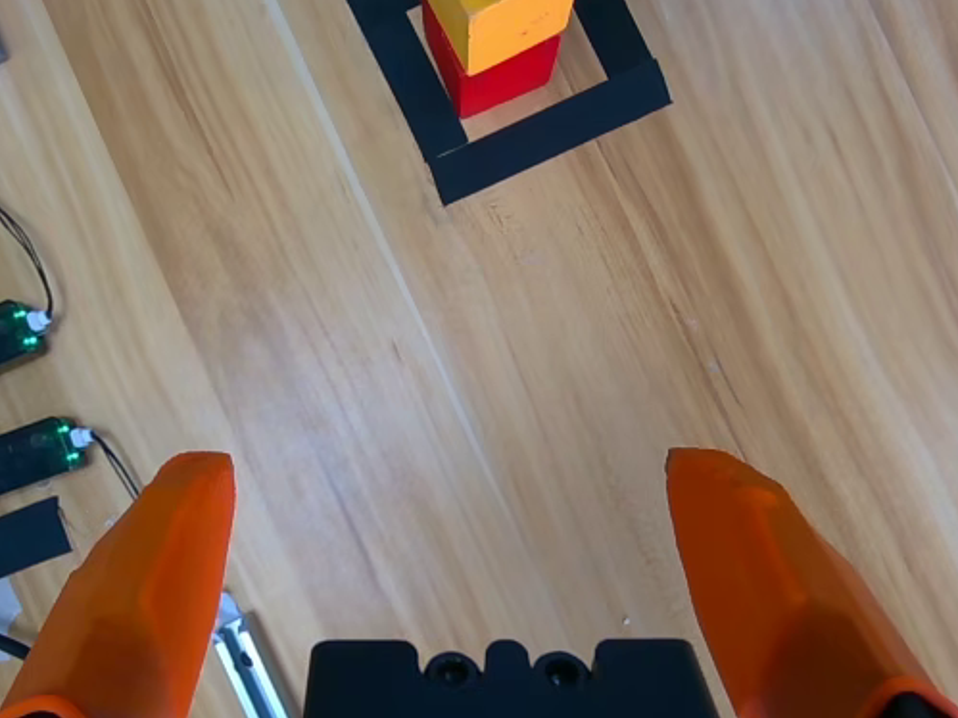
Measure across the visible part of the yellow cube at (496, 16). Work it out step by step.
Physical size ≈ 4.5 cm
Edge pixels: (436, 16), (569, 16)
Size in the image = 569 - 436 = 133 px
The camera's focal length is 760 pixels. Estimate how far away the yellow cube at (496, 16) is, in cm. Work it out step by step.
Distance = focal length · physical size / size in the image = 760 · 4.5 / 133 = 25.7 cm
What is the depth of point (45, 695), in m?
0.09
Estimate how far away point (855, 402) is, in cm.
30.2
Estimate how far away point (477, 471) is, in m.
0.31
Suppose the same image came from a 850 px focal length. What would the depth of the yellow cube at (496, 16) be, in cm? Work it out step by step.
Distance = focal length · physical size / size in the image = 850 · 4.5 / 133 = 28.8 cm
